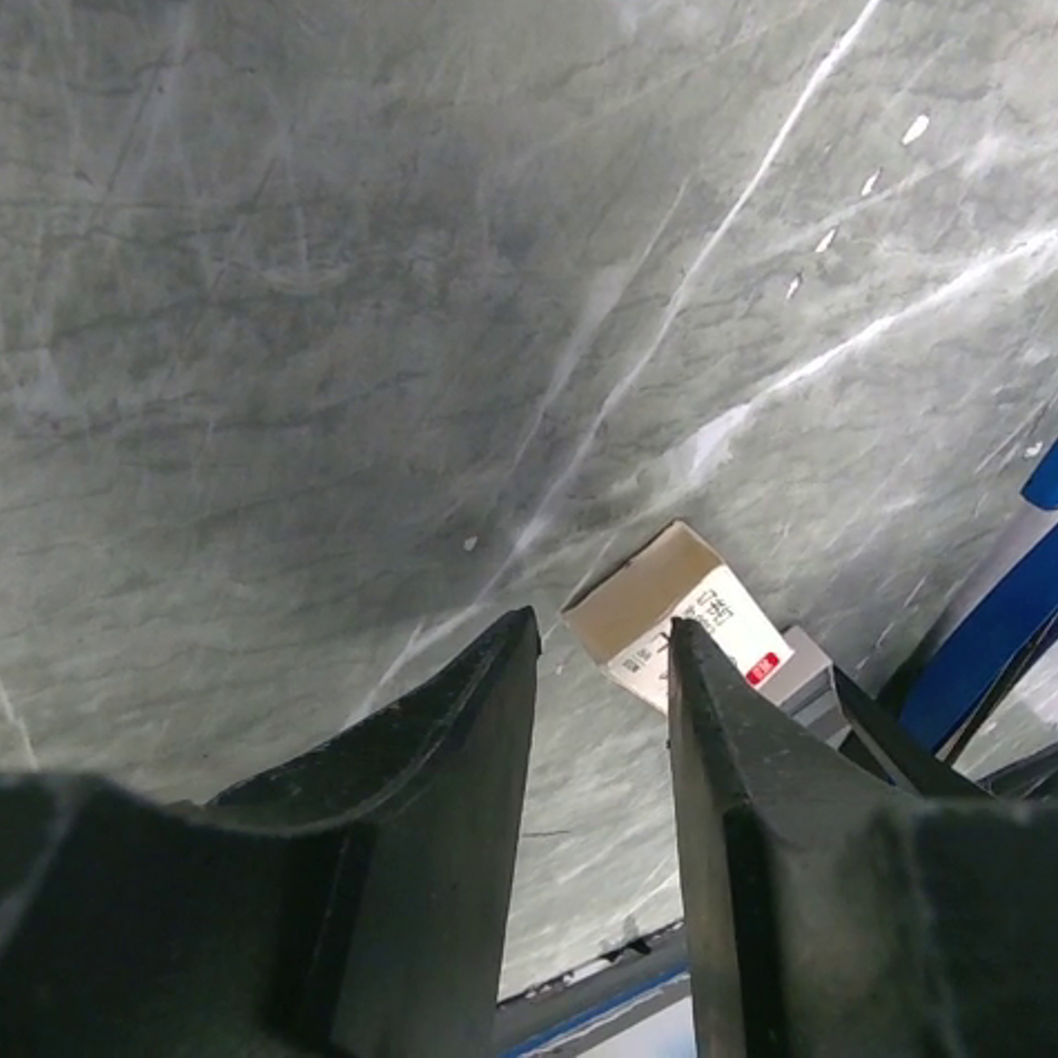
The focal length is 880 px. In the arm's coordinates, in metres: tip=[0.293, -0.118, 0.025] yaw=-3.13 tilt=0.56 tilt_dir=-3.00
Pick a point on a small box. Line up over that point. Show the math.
Small box: at (676, 578)
Going straight down, the gripper lands at: (553, 565)
Error right in the image ~ 0.021 m
Error up in the image ~ -0.006 m
Image right, in the arm's axes = (cos(yaw), sin(yaw)) = (cos(-3.13), sin(-3.13)) = (-1.000, -0.012)
Image up, in the arm's axes = (-sin(yaw), cos(yaw)) = (0.012, -1.000)
Move = error right * image right + error up * image up = 0.021 * (-1.000, -0.012) + (-0.006) * (0.012, -1.000) = (-0.021, 0.006) m
Goal = tip + move = (0.293, -0.118) + (-0.021, 0.006) = (0.272, -0.112) m
Length of the move = sqrt((-0.021)**2 + 0.006**2) = 0.022 m
Lined up before the move (within 0.02 m)? 0.022 >= 0.02, so no
